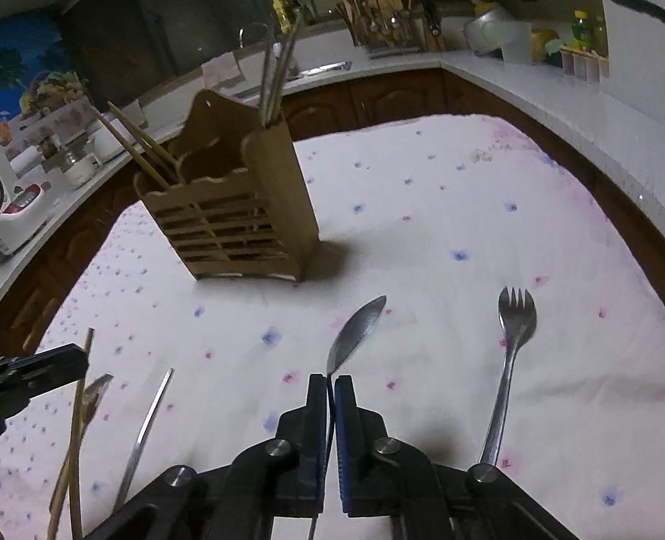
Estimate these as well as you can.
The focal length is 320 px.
Input: Between point (293, 427) and point (588, 355), which is at greater depth?
Output: point (588, 355)
Input: What's the z-distance of point (437, 35) from the camera? Give it in metres.
Output: 1.143 m
Input: Which of these is closer to the viewer: point (178, 345) or point (190, 101)?
Output: point (178, 345)
Input: At what distance from the camera does point (307, 164) appear? Give it in metres.
Output: 0.484 m
Input: How far do you reckon point (307, 164) is from point (190, 101)? Give it in metres.
Output: 1.632 m
